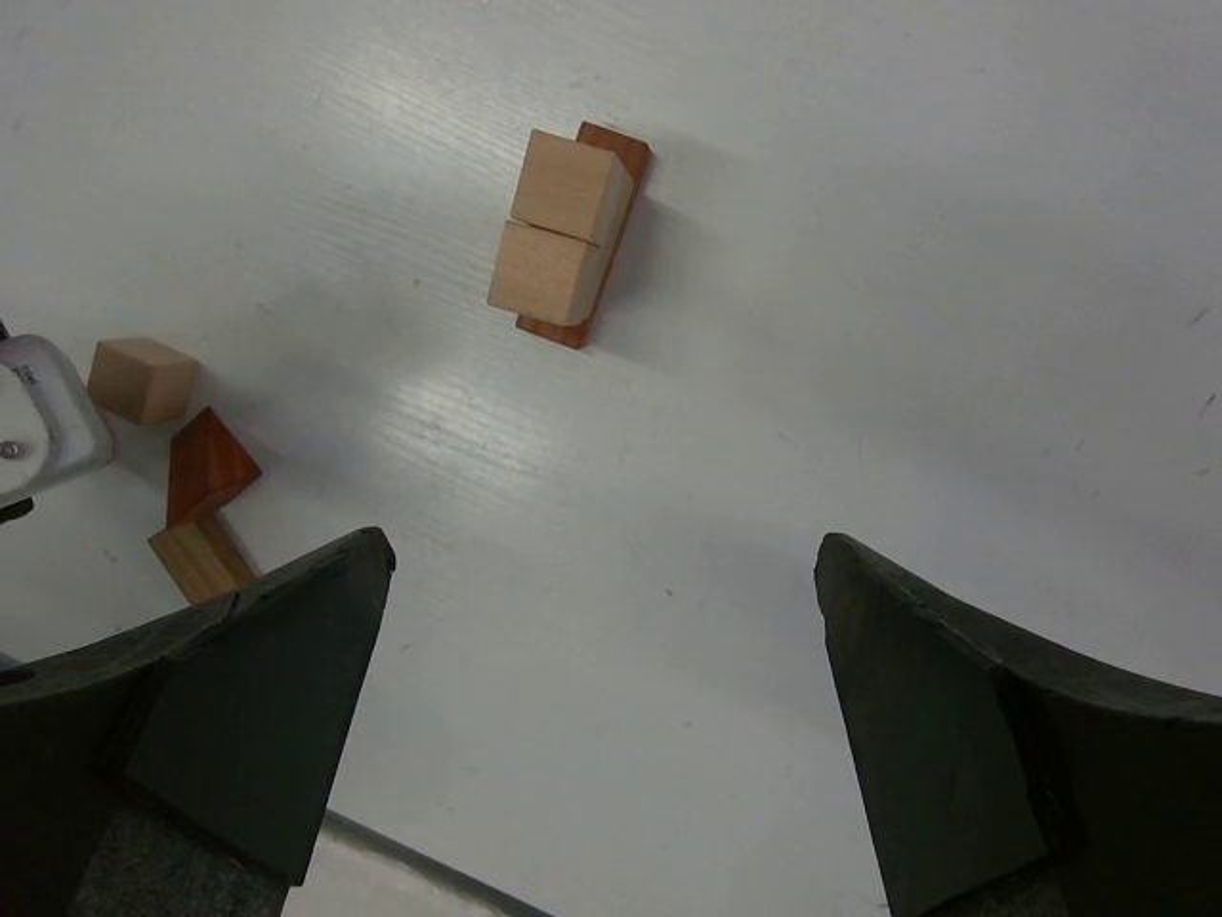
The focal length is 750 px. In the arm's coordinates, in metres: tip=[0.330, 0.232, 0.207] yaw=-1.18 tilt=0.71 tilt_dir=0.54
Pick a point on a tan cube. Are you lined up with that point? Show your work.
Tan cube: pixel (142, 381)
Where the gripper would land, going straight down: (676, 421)
Gap right in the picture ≈ -0.239 m
Gap up in the picture ≈ 0.019 m
Picture right, in the arm's axes = (cos(yaw), sin(yaw)) = (cos(-1.18), sin(-1.18)) = (0.381, -0.925)
Picture up, in the arm's axes = (-sin(yaw), cos(yaw)) = (0.925, 0.381)
Move = gap right · picture right + gap up · picture up = -0.239 · (0.381, -0.925) + 0.019 · (0.925, 0.381) = (-0.073, 0.228) m
Target = tip + move = (0.330, 0.232) + (-0.073, 0.228) = (0.257, 0.460) m
Distance to move = √((-0.073)² + 0.228²) = 0.239 m
Lined up (within 0.02 m)? 0.239 ≥ 0.02, so no
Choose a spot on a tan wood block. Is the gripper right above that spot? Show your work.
Tan wood block: pixel (197, 553)
Where the gripper would land, going straight down: (676, 421)
Gap right in the picture ≈ -0.233 m
Gap up in the picture ≈ -0.066 m
Picture right, in the arm's axes = (cos(yaw), sin(yaw)) = (cos(-1.18), sin(-1.18)) = (0.381, -0.925)
Picture up, in the arm's axes = (-sin(yaw), cos(yaw)) = (0.925, 0.381)
Move = gap right · picture right + gap up · picture up = -0.233 · (0.381, -0.925) + (-0.066) · (0.925, 0.381) = (-0.150, 0.190) m
Target = tip + move = (0.330, 0.232) + (-0.150, 0.190) = (0.180, 0.422) m
Distance to move = √((-0.150)² + 0.190²) = 0.242 m
Lined up (within 0.02 m)? 0.242 ≥ 0.02, so no
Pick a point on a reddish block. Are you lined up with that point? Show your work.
Reddish block: pixel (214, 469)
Where the gripper would land, going straight down: (676, 421)
Gap right in the picture ≈ -0.212 m
Gap up in the picture ≈ -0.022 m
Picture right, in the arm's axes = (cos(yaw), sin(yaw)) = (cos(-1.18), sin(-1.18)) = (0.381, -0.925)
Picture up, in the arm's axes = (-sin(yaw), cos(yaw)) = (0.925, 0.381)
Move = gap right · picture right + gap up · picture up = -0.212 · (0.381, -0.925) + (-0.022) · (0.925, 0.381) = (-0.101, 0.188) m
Target = tip + move = (0.330, 0.232) + (-0.101, 0.188) = (0.229, 0.420) m
Distance to move = √((-0.101)² + 0.188²) = 0.213 m
Lined up (within 0.02 m)? 0.213 ≥ 0.02, so no
